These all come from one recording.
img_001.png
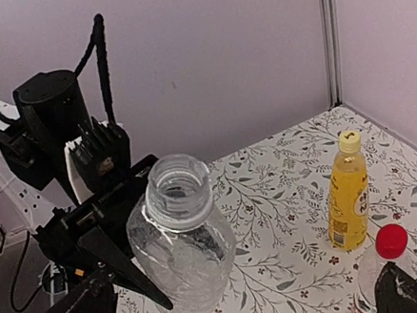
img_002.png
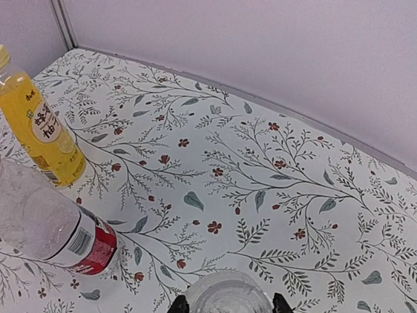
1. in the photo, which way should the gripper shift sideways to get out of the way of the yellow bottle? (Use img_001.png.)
left
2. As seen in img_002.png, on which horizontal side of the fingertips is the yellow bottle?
left
